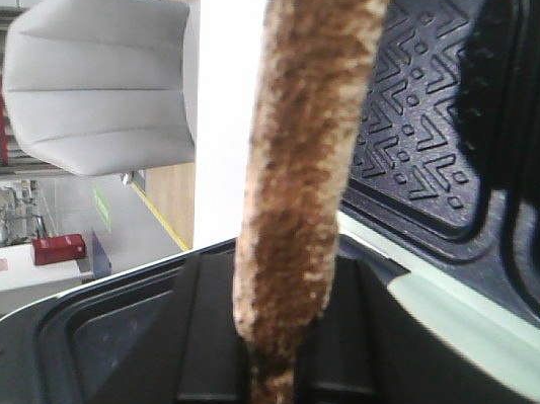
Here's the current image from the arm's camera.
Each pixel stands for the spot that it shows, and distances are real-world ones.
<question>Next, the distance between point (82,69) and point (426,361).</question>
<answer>Approx. 1.393 m.</answer>
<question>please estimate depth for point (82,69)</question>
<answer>Approx. 1.314 m.</answer>
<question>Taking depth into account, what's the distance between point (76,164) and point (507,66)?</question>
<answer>Approx. 1.231 m.</answer>
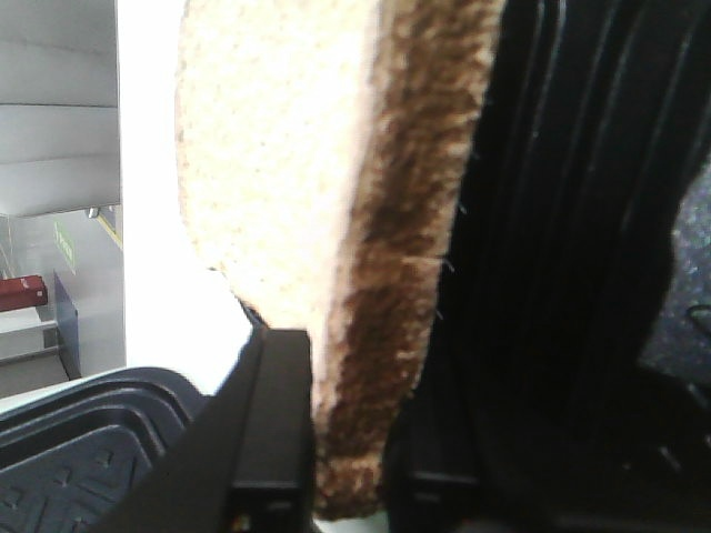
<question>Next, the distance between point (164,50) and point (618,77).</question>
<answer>Approx. 0.353 m.</answer>
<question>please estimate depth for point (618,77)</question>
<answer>Approx. 0.086 m.</answer>
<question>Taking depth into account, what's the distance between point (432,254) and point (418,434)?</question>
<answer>Approx. 0.028 m.</answer>
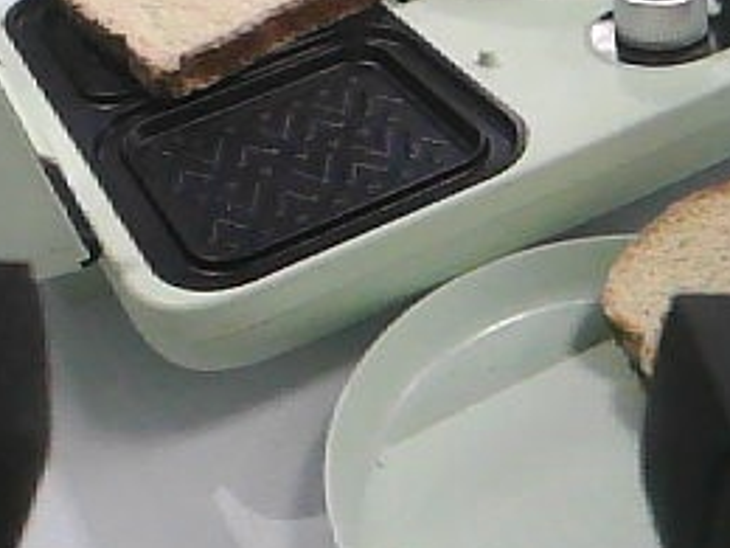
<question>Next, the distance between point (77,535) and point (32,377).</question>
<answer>Approx. 0.346 m.</answer>
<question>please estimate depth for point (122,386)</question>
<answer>Approx. 0.487 m.</answer>
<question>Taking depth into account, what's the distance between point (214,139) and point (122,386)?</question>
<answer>Approx. 0.092 m.</answer>
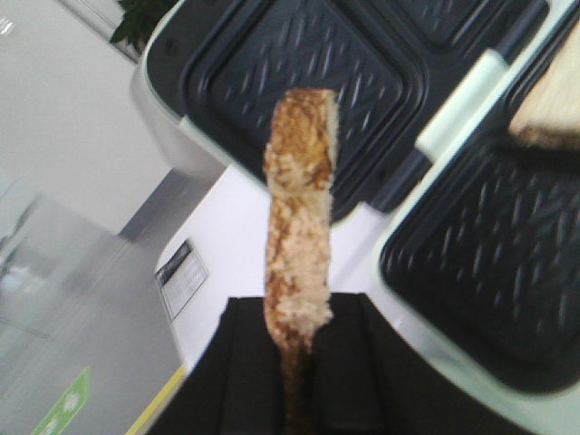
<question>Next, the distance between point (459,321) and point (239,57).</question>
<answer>Approx. 0.188 m.</answer>
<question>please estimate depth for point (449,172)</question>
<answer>Approx. 0.296 m.</answer>
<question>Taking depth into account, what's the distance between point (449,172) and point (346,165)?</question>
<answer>Approx. 0.068 m.</answer>
